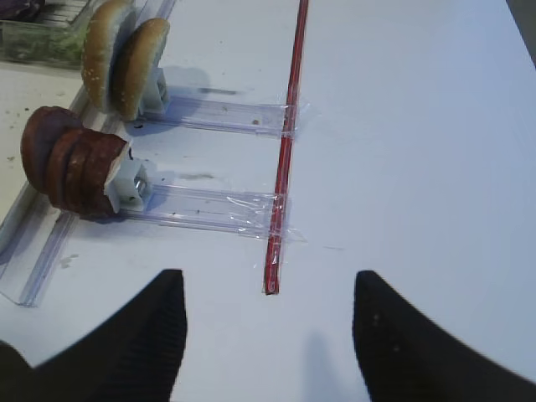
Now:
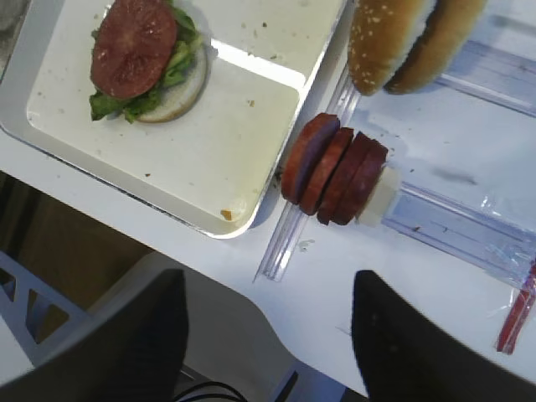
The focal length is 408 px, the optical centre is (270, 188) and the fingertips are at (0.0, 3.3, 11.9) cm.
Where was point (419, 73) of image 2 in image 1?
[133, 74]
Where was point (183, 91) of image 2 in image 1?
out of view
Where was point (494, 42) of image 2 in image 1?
[203, 98]
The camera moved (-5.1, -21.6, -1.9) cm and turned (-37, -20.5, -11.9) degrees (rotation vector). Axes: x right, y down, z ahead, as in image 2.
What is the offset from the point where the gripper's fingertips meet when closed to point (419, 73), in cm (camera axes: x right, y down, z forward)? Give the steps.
In image 1: (133, 74)
Lens distortion: small
With the camera's turn undone = (133, 74) rotated by (37, 20.5, 11.9) degrees = (333, -352)
Disparity in y = -352 − 73 = -425 px
Pixels from centre = -352 − 188 = -540 px
Depth = (focal length × move down − pixels from centre × move ahead) ÷ disparity = (408 × (-21.6) − (-540) × (-1.9)) ÷ (-425) = (-8812.8 − 1026) ÷ (-425) = -9838.8 ÷ (-425) = 23.2 cm
Right of the camera = (x − centre x) × depth ÷ focal length = (419 − 270) × 23.2 ÷ 408 = 8.5 cm
Down from the camera = (y − centre y) × depth ÷ focal length = (73 − 188) × 23.2 ÷ 408 = -6.5 cm
Offset = (right, down, depth) − fingertips = (8.5, -6.5, 23.2) − (0.0, 3.3, 11.9) = (8.5, -9.8, 11.3) cm
Is that point where the fingertips would close? no
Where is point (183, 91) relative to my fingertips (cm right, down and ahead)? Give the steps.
In image 1: out of view, so can't triangulate
Estimated depth ≈ 32.4 cm
Right of the camera = (x − centre x) × depth ÷ focal length = (183 − 270) × 32.4 ÷ 408 = -6.9 cm
Down from the camera = (y − centre y) × depth ÷ focal length = (91 − 188) × 32.4 ÷ 408 = -7.7 cm
Offset = (right, down, depth) − fingertips = (-6.9, -7.7, 32.4) − (0.0, 3.3, 11.9) = (-6.9, -11.0, 20.5) cm
Is that point where the fingertips would close? no
